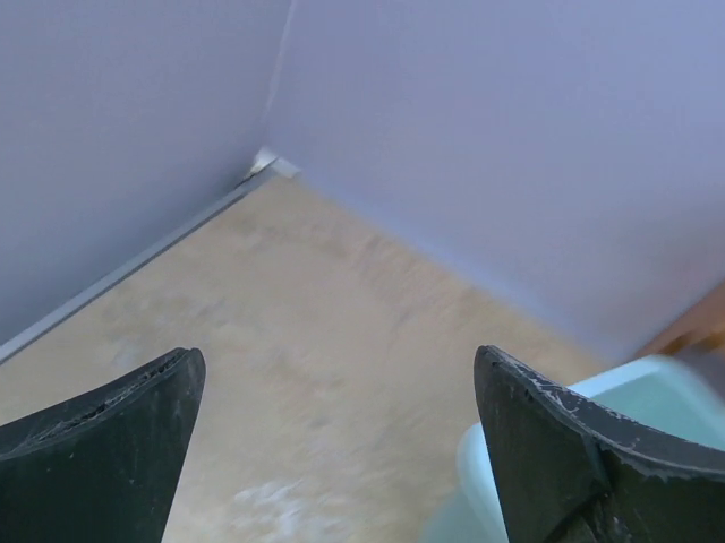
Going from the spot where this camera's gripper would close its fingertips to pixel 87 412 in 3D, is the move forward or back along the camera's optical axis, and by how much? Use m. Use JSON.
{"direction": "back", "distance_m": 0.058}

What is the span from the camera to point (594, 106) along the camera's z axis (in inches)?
18.01

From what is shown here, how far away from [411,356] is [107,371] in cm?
26.0

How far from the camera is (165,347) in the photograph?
0.383 metres

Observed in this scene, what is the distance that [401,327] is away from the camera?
0.491 meters

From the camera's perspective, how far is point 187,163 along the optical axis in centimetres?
49.7

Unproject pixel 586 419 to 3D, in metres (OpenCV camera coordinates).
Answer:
(0.041, 0.027, 0.089)

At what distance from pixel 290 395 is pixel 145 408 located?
0.293 metres

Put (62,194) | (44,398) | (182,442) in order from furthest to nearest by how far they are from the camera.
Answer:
(62,194) → (44,398) → (182,442)

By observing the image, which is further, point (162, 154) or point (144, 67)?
point (162, 154)

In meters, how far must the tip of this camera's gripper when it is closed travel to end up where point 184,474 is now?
0.232

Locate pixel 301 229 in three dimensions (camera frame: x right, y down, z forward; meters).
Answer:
(-0.068, -0.048, 0.550)

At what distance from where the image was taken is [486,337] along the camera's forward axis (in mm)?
525

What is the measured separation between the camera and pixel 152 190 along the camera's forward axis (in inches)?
18.28

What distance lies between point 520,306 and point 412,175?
7.96 inches

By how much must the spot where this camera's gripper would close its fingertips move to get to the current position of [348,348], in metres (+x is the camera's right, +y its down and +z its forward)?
(-0.005, 0.045, 0.298)

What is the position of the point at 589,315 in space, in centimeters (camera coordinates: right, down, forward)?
(26.4, 5.1, 56.6)

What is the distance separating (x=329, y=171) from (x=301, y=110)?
8.0 centimetres

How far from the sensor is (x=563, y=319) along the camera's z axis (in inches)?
22.87

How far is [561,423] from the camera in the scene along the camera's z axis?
0.087 m

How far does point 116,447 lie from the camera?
94 mm

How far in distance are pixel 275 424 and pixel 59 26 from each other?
0.299 m

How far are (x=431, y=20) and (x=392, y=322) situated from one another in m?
0.301

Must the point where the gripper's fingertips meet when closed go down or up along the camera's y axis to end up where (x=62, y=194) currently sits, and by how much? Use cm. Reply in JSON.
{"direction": "up", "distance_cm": 8.4}

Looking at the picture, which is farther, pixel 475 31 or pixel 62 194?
pixel 475 31

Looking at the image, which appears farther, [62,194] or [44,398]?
[62,194]

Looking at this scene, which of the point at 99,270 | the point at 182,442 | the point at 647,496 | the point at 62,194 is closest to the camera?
the point at 647,496
